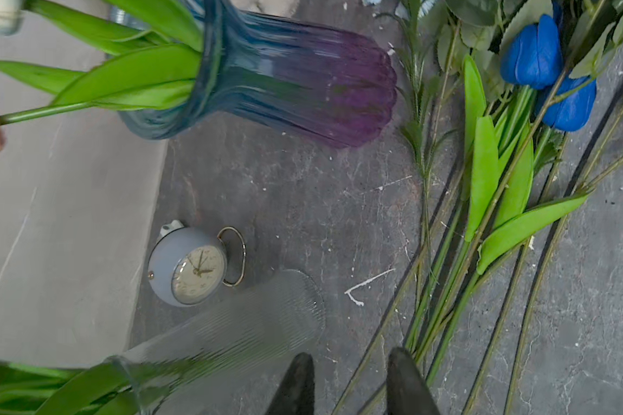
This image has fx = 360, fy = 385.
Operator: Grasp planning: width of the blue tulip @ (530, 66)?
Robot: About 1.4 inches.
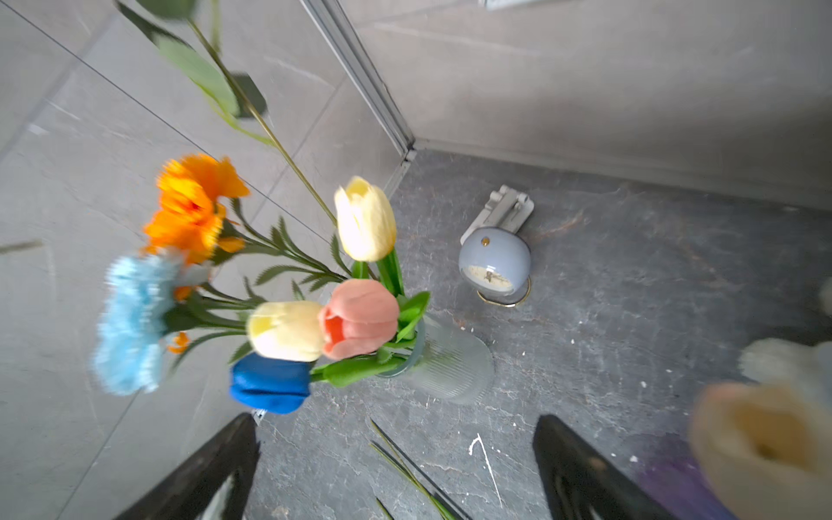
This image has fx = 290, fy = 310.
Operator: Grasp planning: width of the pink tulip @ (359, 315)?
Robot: About 1.5 inches.
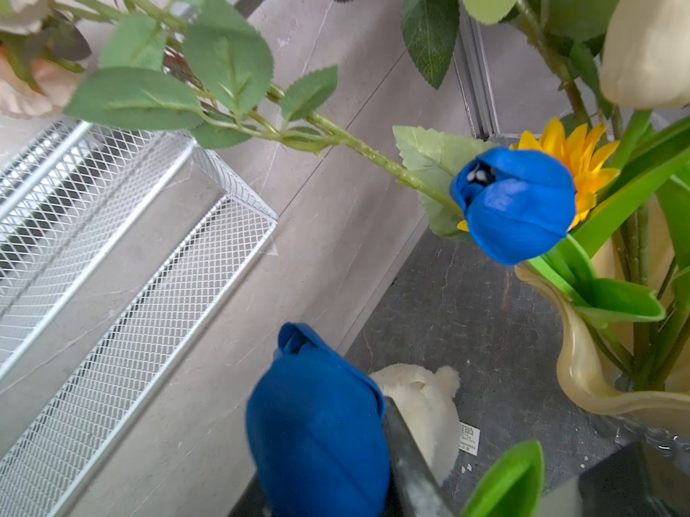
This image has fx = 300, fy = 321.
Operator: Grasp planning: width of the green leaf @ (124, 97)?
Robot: About 1.0 inches.
